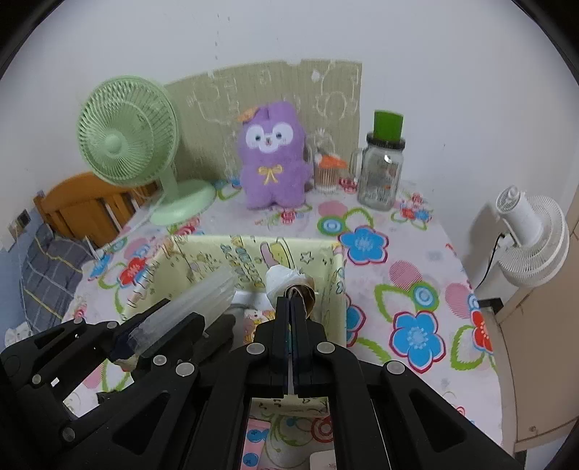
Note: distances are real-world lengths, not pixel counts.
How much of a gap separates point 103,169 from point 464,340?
634mm

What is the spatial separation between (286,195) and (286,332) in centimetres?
34.5

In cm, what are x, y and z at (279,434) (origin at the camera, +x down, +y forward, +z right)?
(18.4, 16.3, -0.8)

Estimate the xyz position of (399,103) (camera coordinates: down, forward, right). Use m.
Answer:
(-0.315, 0.366, 0.243)

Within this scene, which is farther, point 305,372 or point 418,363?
point 418,363

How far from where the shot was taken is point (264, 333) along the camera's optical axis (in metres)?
0.093

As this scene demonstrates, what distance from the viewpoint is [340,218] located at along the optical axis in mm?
397

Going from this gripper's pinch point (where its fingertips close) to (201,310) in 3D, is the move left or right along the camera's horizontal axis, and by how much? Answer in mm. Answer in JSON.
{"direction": "left", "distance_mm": 60}

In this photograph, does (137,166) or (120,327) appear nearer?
(120,327)

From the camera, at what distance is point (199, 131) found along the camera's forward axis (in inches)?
17.95

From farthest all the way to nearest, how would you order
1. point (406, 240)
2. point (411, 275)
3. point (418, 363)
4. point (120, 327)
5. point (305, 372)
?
1. point (406, 240)
2. point (411, 275)
3. point (418, 363)
4. point (120, 327)
5. point (305, 372)

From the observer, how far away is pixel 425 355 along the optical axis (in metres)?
0.204

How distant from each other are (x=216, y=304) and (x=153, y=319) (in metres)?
0.054

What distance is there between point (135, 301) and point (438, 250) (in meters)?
0.437

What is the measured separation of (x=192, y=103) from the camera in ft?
1.328

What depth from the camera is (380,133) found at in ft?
1.041

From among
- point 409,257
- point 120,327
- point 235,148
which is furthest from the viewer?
point 235,148

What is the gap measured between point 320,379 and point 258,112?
0.462 metres

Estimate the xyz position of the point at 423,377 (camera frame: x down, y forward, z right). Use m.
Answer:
(0.146, 0.185, 0.154)

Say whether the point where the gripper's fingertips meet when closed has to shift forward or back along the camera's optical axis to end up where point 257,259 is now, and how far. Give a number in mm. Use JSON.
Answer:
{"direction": "forward", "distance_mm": 106}

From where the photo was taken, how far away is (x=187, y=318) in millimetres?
118

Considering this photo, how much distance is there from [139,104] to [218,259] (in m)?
0.271

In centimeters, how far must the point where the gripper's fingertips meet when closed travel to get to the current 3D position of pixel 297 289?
1.8

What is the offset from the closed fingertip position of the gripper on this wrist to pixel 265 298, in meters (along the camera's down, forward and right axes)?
(0.024, 0.134, -0.027)

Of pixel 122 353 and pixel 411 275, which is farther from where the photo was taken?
pixel 411 275

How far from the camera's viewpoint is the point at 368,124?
41.4 cm

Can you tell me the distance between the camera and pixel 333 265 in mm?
201
